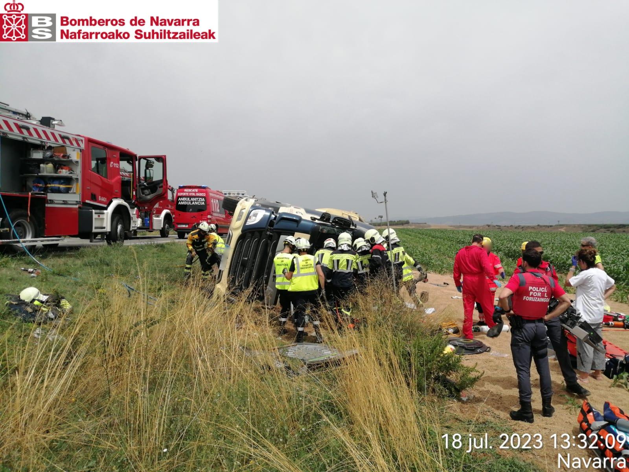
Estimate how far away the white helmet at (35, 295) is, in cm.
541.0
